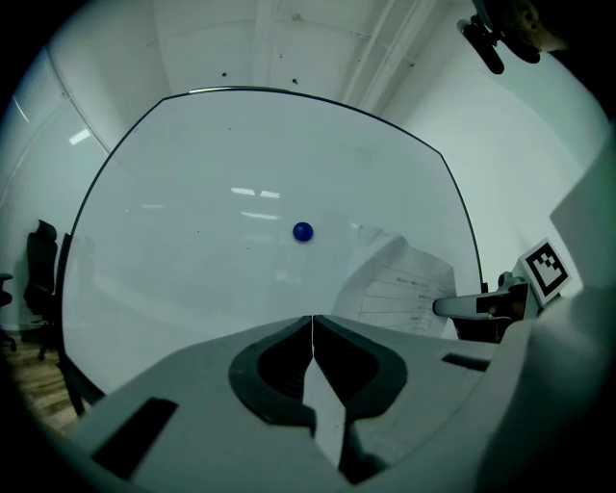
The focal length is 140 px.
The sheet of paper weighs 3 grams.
Prompt: Identify the one closer to the camera: the point at (255, 151) or the blue magnet near (302, 232). Format: JSON
Response: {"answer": "blue magnet near (302, 232)"}

Prompt: Which one is more in the foreground, the paper near (403, 294) or the point at (252, 261)? Format: JSON
Response: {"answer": "point at (252, 261)"}

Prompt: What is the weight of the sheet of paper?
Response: 3 grams

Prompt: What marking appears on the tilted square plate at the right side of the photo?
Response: It bears a black-and-white blocky pattern resembling a fiducial marker.

Prompt: What's the camera's distance to the point at (222, 150)? Report lengths in millimeters. Format: JSON
Response: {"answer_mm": 227}

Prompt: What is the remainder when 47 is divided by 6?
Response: Five

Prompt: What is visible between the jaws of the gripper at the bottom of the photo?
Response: A thin white strip

Prompt: How much extra distance from the camera does the point at (351, 240) have compared with the point at (266, 288)? Report lengths in millimeters. Format: JSON
Response: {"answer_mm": 45}

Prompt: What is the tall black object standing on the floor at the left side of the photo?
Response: An office chair

